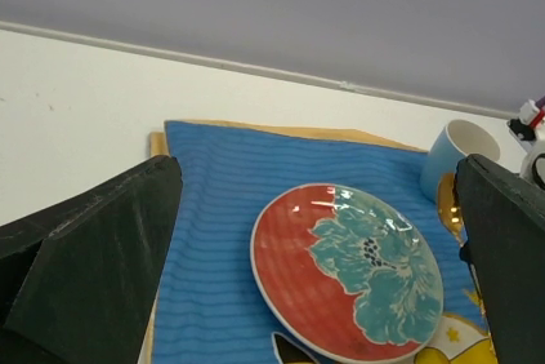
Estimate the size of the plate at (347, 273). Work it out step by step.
True size ~ 21.2 cm
Edge pixels: (287, 193), (410, 357)
Apparent size = sqrt((410 - 287)**2 + (357 - 193)**2) = 205 px
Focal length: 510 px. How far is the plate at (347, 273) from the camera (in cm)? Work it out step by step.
Depth = focal length * true size / apparent size = 510 * 21.2 / 205 = 52.7 cm
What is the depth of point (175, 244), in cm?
47.4
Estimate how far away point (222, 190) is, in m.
0.56
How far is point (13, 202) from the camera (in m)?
0.47
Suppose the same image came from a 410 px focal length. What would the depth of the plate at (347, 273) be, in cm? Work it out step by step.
Depth = focal length * true size / apparent size = 410 * 21.2 / 205 = 42.4 cm
